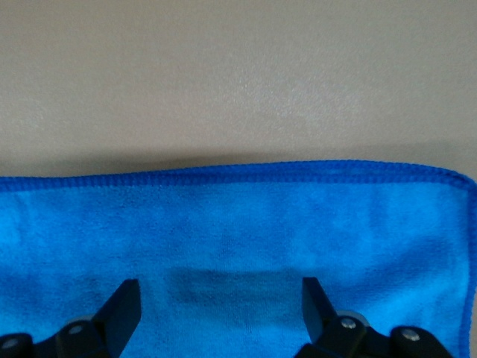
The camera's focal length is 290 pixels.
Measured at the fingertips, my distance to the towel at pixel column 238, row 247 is 2.7 centimetres.
